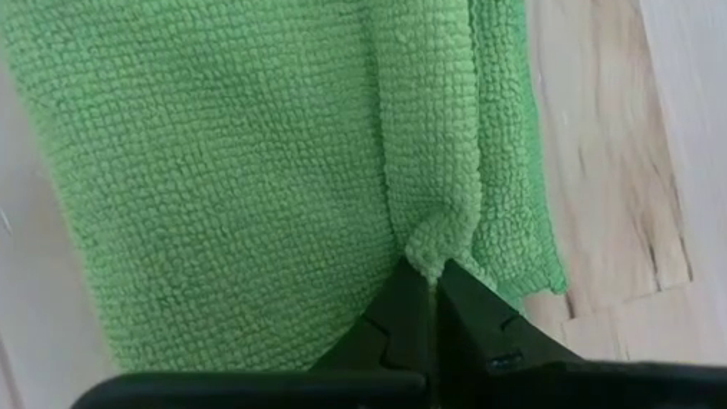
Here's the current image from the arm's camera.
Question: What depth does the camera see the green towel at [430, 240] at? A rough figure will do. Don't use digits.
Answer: ten centimetres

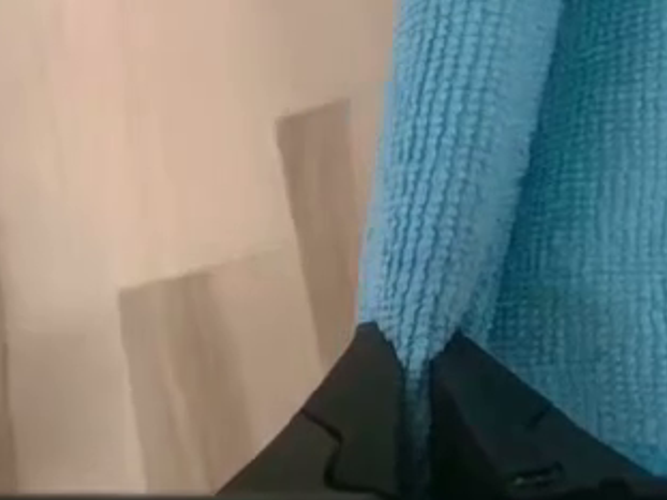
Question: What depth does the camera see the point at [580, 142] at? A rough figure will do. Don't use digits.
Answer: twelve centimetres

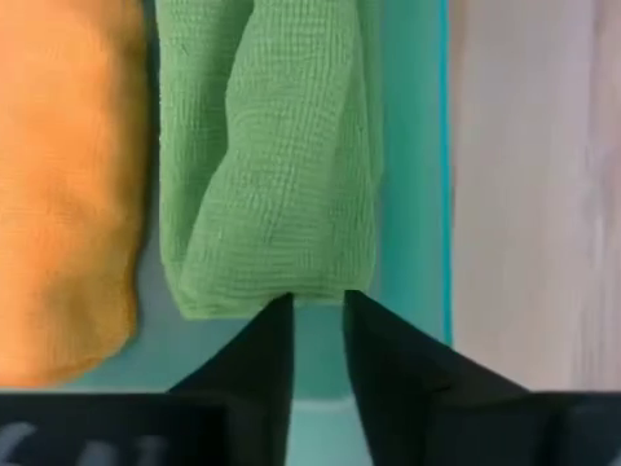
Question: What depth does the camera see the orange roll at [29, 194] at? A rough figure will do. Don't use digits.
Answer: twelve centimetres

